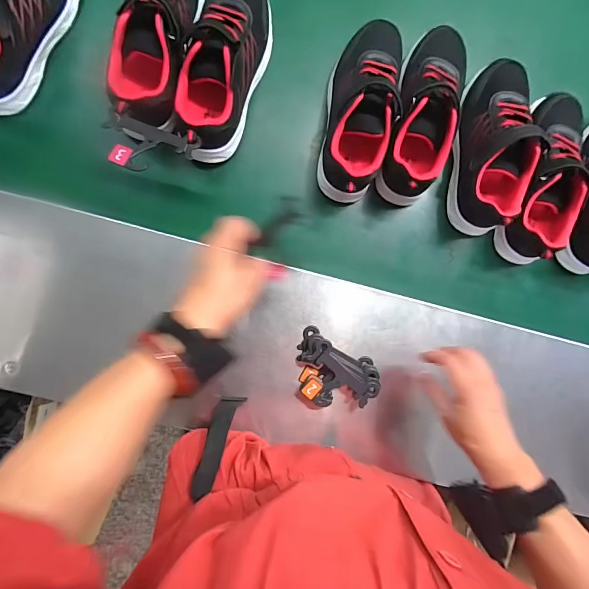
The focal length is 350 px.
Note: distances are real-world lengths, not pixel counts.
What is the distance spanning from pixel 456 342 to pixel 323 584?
0.400 meters

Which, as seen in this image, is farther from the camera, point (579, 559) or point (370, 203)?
point (370, 203)

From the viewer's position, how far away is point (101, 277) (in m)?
0.500

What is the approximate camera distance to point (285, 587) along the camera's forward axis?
154 millimetres

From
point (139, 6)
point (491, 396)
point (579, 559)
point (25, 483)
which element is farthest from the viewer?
point (139, 6)

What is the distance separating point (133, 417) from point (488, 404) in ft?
1.107

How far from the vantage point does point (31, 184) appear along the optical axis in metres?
0.572

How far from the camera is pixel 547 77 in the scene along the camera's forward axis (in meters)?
0.804

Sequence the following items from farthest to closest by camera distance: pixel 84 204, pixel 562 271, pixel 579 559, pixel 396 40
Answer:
1. pixel 84 204
2. pixel 562 271
3. pixel 396 40
4. pixel 579 559

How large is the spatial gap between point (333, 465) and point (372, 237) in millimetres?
308

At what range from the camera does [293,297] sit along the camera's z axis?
0.471 metres

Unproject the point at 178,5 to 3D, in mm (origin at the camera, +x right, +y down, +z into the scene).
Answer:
(-138, -343, 416)

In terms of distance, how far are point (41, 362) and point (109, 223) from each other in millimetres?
226

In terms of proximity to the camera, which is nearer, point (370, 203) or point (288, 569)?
point (288, 569)

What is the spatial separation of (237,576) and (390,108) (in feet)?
1.499

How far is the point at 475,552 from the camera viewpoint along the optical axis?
23.6cm

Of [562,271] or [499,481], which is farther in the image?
[562,271]

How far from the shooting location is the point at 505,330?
49.1cm

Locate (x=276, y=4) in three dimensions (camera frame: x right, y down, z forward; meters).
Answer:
(-0.047, -0.737, 0.891)

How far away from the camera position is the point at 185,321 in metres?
0.312

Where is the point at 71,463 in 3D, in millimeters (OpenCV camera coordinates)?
(-156, 118, 244)

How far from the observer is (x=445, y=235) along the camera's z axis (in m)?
0.514

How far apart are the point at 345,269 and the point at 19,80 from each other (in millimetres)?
482
